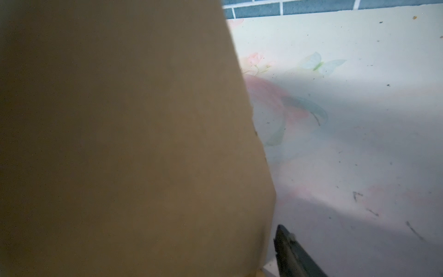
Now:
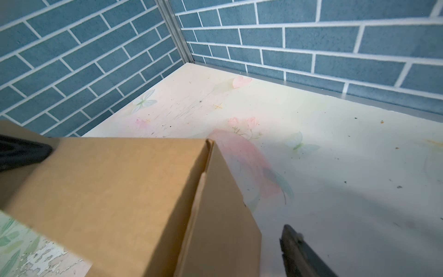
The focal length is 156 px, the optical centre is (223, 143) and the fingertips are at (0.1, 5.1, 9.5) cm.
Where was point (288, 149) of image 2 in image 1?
[306, 72]
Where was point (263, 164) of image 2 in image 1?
[280, 94]
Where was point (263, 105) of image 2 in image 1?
[264, 39]
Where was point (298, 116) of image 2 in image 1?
[310, 38]
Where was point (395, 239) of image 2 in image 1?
out of view
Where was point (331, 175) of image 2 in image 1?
[368, 83]
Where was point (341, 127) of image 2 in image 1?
[365, 35]
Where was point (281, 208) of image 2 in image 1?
[314, 130]
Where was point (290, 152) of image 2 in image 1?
[310, 73]
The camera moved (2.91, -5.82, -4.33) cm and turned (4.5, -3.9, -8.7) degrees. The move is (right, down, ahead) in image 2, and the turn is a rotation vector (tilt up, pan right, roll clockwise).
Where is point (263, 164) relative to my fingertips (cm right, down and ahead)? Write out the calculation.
In image 1: (280, 94)
Lens distortion: small, but non-square pixels can throw off triangulation
Estimated depth ~ 23.1 cm
Right of the camera ~ 5.9 cm
Down from the camera ~ 2.9 cm
Offset = (right, down, depth) - fingertips = (5.9, 2.9, 23.1) - (0.1, 5.1, 9.5) = (5.8, -2.2, 13.6) cm
If I closed now, would that point be between the fingertips? no
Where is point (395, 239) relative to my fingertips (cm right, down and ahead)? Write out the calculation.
In image 1: out of view, so can't triangulate
Estimated depth ~ 14.2 cm
Right of the camera ~ 15.8 cm
Down from the camera ~ 8.1 cm
Offset = (right, down, depth) - fingertips = (15.8, 8.1, 14.2) - (0.1, 5.1, 9.5) = (15.7, 3.0, 4.7) cm
If I closed now, would that point be between the fingertips? no
